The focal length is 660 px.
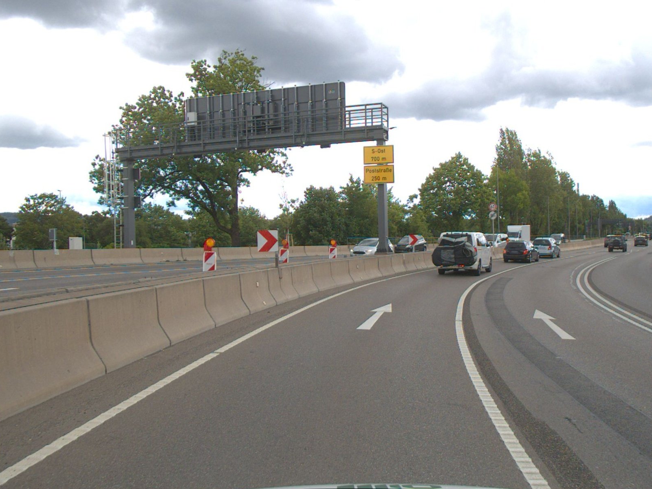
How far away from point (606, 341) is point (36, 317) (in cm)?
868

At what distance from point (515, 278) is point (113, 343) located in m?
22.2

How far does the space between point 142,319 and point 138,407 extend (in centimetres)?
280

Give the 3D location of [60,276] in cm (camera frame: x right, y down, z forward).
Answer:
(-951, 110, 2401)

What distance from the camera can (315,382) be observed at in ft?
23.9

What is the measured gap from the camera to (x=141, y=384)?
23.2ft

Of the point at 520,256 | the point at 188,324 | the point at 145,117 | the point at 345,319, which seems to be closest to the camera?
the point at 188,324

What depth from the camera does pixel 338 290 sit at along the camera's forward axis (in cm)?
1967

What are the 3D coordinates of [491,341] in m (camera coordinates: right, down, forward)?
(2.66, 1.49, 10.49)

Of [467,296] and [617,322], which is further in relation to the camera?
[467,296]

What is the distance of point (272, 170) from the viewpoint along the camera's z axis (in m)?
53.8

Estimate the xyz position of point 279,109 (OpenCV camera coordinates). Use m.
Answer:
(-2.32, -6.47, 33.21)

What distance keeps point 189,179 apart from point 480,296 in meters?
36.8

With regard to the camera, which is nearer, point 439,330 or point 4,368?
point 4,368

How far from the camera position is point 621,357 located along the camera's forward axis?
9.32 meters

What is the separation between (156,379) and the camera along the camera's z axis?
728 centimetres

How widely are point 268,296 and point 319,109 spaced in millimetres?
17288

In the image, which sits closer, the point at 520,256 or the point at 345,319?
the point at 345,319

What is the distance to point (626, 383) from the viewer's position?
24.2ft

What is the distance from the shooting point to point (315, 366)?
817cm

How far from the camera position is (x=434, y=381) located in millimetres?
7396

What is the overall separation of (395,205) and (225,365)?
2794 inches

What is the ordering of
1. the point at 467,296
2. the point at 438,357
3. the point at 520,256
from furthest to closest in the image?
the point at 520,256 > the point at 467,296 > the point at 438,357
